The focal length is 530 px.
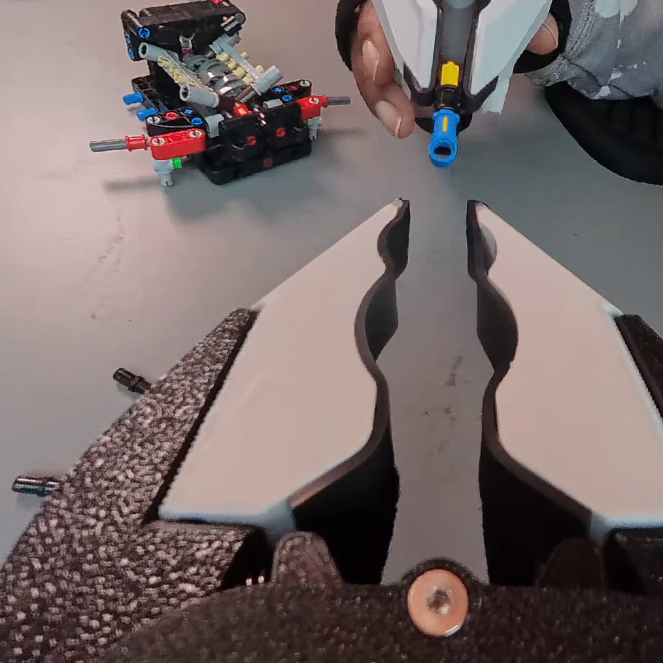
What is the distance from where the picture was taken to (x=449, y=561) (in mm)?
171

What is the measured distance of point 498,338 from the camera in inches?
4.03

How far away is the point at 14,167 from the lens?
26.5 centimetres

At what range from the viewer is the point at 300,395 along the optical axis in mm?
84

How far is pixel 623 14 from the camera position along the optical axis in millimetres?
273

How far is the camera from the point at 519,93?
0.344 meters

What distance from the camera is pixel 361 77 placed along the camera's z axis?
203 millimetres

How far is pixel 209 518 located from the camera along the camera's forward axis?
71 mm

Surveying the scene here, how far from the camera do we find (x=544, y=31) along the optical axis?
176 millimetres
